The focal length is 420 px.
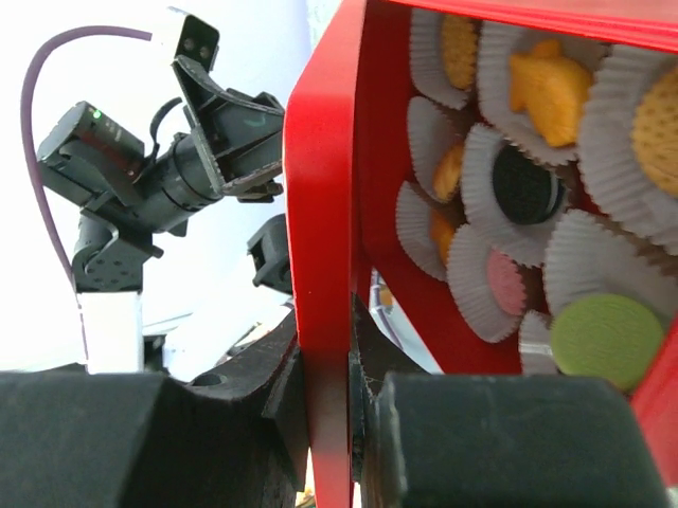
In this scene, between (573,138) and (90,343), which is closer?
(573,138)

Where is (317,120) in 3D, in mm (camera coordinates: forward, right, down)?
(71, -5, -22)

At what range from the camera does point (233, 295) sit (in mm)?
481

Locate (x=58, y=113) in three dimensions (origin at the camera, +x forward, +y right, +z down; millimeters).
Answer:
(589, -412, -198)

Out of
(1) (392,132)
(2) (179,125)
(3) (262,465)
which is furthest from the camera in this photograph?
(2) (179,125)

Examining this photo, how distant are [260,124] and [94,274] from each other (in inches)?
8.56

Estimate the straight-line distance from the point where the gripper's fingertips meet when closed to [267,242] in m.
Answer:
0.330

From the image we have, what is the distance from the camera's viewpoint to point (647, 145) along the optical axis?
0.497 feet

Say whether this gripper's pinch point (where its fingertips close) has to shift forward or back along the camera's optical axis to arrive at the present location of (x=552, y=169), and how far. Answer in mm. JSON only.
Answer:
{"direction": "forward", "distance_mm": 43}

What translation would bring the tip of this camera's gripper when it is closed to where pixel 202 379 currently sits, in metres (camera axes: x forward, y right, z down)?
(-0.075, -0.020, 0.004)

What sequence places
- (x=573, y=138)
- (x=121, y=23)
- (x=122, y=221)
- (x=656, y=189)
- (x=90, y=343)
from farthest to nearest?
(x=121, y=23) → (x=90, y=343) → (x=122, y=221) → (x=573, y=138) → (x=656, y=189)

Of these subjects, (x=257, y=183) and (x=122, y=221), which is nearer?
(x=257, y=183)

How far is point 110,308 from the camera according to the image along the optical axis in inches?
16.12

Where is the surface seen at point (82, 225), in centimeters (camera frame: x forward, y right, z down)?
(36.3, -23.3, -2.3)

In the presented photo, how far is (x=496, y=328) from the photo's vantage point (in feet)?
0.886

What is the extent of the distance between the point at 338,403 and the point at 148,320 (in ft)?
2.731

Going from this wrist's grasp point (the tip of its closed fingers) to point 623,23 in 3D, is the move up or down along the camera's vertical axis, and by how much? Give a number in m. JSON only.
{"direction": "up", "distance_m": 0.077}

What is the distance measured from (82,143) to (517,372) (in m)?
0.333

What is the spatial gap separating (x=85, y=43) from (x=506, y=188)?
1.993ft

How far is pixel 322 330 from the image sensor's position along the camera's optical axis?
0.089 metres

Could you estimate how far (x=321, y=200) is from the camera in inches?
2.91

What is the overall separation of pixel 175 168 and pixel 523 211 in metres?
0.263

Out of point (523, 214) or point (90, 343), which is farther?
point (90, 343)

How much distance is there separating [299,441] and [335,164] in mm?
67

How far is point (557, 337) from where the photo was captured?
0.193 metres

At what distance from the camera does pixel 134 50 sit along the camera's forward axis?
1.908 ft

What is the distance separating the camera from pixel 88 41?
1.842 feet
